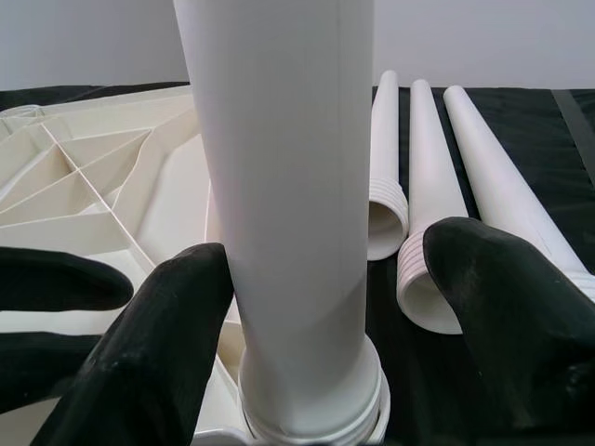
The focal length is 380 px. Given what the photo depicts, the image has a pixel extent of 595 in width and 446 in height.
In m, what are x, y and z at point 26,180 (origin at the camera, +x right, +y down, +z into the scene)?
(-0.230, -0.031, 0.318)

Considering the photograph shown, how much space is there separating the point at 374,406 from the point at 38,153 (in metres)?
0.393

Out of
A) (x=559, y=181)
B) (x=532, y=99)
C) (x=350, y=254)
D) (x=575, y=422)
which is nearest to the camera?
(x=575, y=422)

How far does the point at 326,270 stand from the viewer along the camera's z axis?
81 mm

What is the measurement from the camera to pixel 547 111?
1.412 feet

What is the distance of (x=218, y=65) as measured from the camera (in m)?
0.064

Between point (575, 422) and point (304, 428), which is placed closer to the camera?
point (575, 422)

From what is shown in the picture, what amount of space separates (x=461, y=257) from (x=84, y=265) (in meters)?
0.116

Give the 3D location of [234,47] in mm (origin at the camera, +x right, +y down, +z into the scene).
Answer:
(-10, -28, 62)

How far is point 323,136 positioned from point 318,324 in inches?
1.72

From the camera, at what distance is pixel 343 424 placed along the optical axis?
97mm

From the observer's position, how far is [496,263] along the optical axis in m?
0.071

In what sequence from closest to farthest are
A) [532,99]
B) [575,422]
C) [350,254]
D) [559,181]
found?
[575,422] < [350,254] < [559,181] < [532,99]

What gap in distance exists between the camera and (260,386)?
9.7 cm

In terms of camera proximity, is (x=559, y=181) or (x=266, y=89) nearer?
(x=266, y=89)

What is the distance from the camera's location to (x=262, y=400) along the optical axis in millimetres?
98

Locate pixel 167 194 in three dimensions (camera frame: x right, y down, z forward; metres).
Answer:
(-0.104, -0.018, 0.302)

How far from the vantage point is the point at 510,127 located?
40.8 centimetres

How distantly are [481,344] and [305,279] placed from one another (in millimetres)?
37

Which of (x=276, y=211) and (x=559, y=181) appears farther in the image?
(x=559, y=181)

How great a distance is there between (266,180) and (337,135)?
0.051ft

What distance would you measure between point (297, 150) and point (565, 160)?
0.380 meters

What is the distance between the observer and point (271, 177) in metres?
0.071
